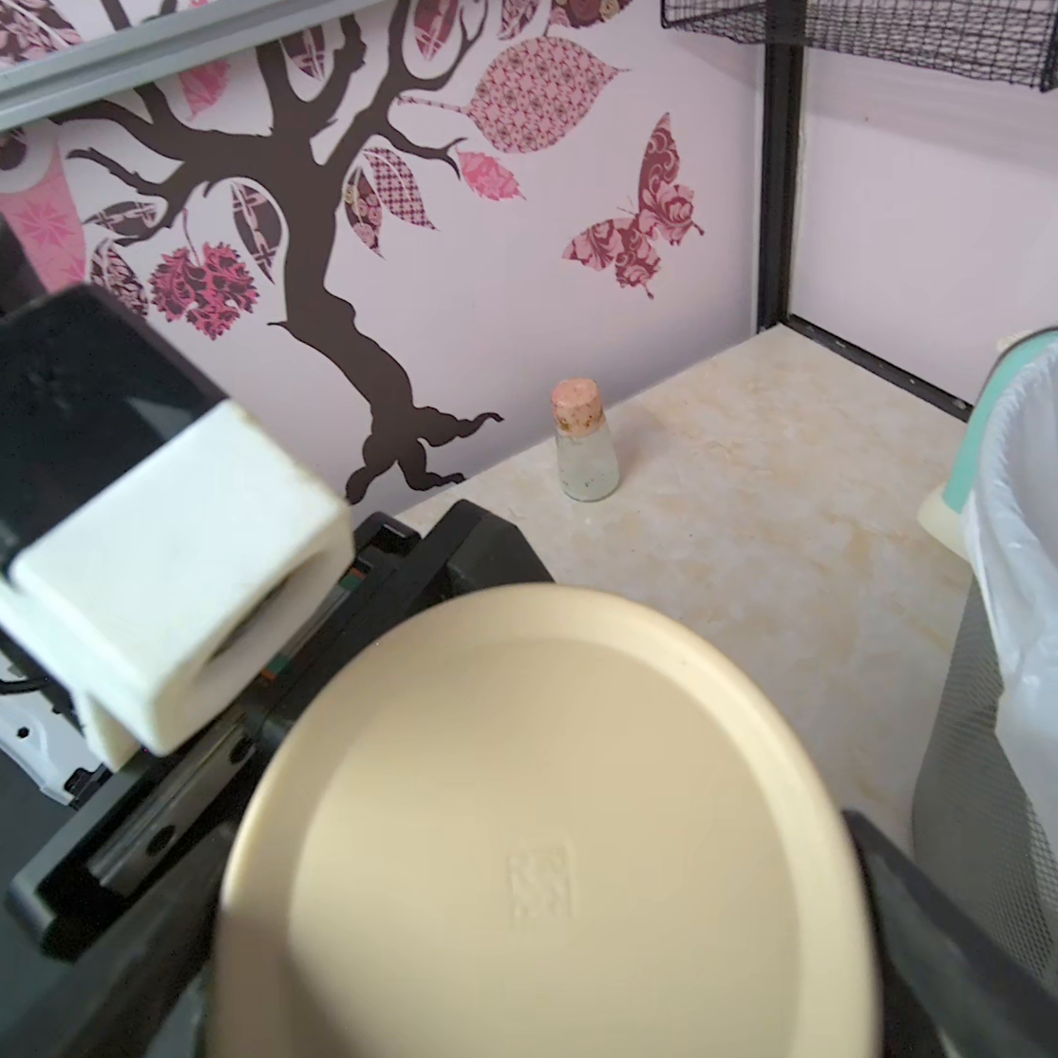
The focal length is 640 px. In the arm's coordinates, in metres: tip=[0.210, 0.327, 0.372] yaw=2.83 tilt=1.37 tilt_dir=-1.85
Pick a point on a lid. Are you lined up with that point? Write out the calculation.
Lid: at (543, 834)
Spot straight below the gripper: (547, 857)
Offset right in the picture ≈ 0.003 m
Offset up in the picture ≈ -0.005 m (as if seen from straight overhead; perspective puts the point's pixel above the landing spot)
Picture right, in the arm's axes = (cos(yaw), sin(yaw)) = (cos(2.83), sin(2.83)) = (-0.952, 0.307)
Picture up, in the arm's axes = (-sin(yaw), cos(yaw)) = (-0.307, -0.952)
Move = offset right * picture right + offset up * picture up = 0.003 * (-0.952, 0.307) + (-0.005) * (-0.307, -0.952) = (-0.001, 0.006) m
New position = tip + move = (0.210, 0.327) + (-0.001, 0.006) = (0.209, 0.333) m
Length of the move = sqrt((-0.001)^2 + 0.006^2) = 0.006 m
Lined up (within 0.02 m)? 0.006 < 0.02, so yes
